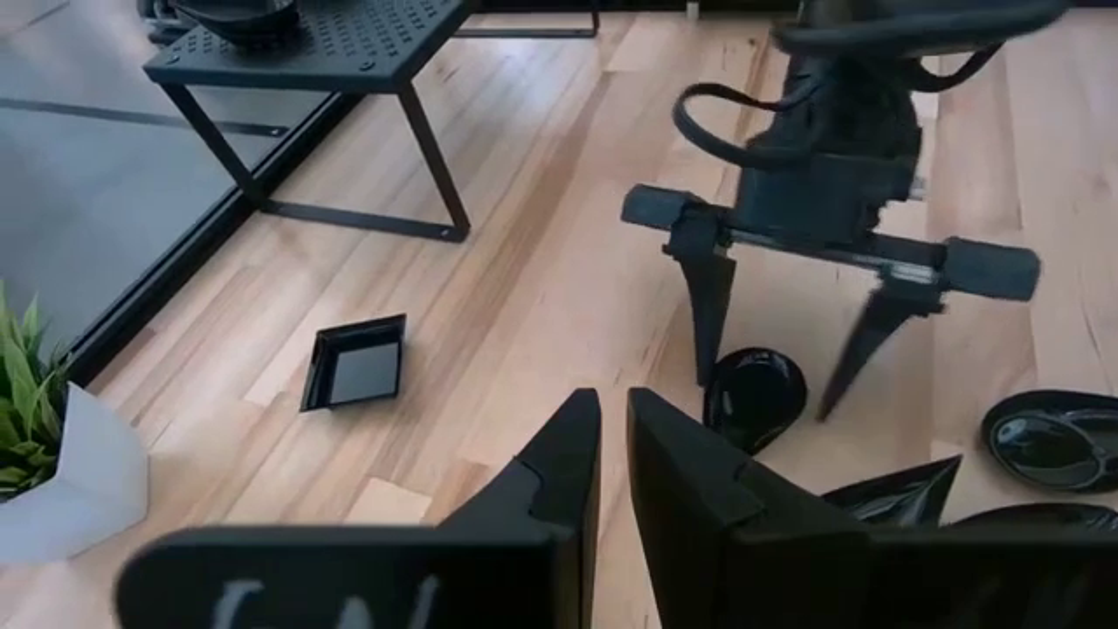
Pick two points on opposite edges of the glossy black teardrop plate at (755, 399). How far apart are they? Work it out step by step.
True size: about 4.8 cm
Edge pixels: (715, 369), (791, 422)
Size in the image = sqrt((791 - 715)^2 + (422 - 369)^2) = 93 px
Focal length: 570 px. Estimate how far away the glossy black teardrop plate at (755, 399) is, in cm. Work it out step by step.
Distance from the camera = focal length * true size / size in the image = 570 * 4.8 / 93 = 29.4 cm
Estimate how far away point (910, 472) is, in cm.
24.6
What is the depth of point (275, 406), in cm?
36.0
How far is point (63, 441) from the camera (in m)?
0.28
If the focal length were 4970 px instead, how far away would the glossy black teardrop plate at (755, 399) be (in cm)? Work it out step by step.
Distance from the camera = focal length * true size / size in the image = 4970 * 4.8 / 93 = 256.5 cm
